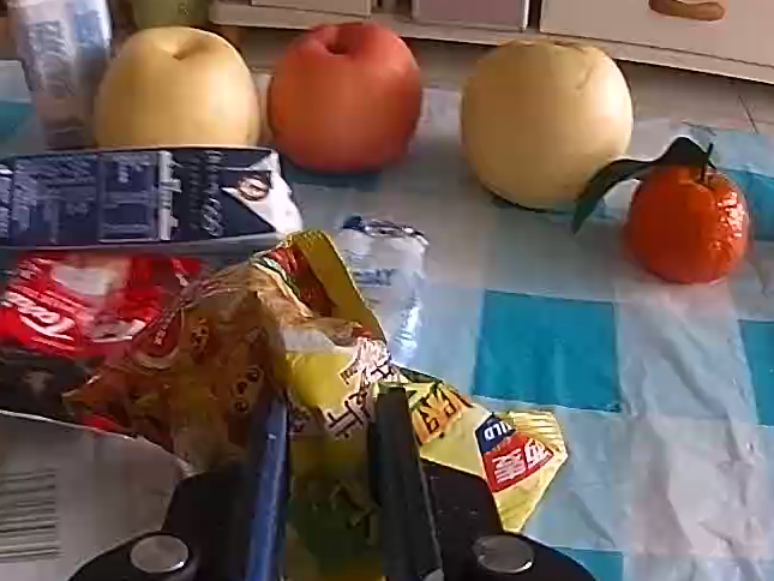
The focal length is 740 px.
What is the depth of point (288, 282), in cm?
13.7
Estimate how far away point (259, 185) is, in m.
0.270
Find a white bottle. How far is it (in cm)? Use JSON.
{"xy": [59, 9], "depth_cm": 32.1}
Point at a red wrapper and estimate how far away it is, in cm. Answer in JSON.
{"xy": [66, 312], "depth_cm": 24.2}
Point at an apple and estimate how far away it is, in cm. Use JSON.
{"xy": [173, 84], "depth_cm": 31.1}
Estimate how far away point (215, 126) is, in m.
0.318
